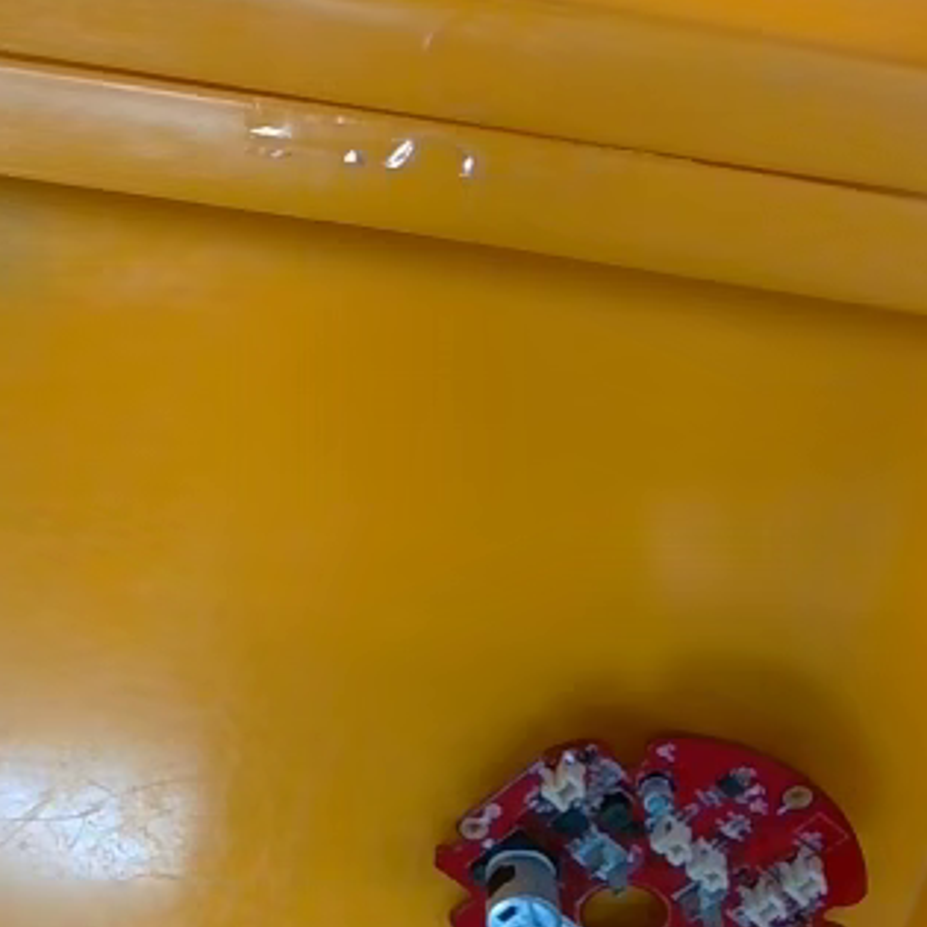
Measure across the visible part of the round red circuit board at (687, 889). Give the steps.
True size ≈ 9.1 cm
Edge pixels: (455, 835), (842, 926)
Size in the image = √((842 - 455)² + (926 - 835)²) = 398 px
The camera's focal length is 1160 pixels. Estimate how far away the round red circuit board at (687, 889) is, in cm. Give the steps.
Distance from the camera = focal length × true size / size in the image = 1160 × 9.1 / 398 = 26.5 cm
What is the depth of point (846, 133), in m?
0.150
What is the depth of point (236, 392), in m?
0.230
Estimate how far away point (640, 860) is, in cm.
25.4
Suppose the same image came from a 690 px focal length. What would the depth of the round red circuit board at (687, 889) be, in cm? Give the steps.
Distance from the camera = focal length × true size / size in the image = 690 × 9.1 / 398 = 15.8 cm
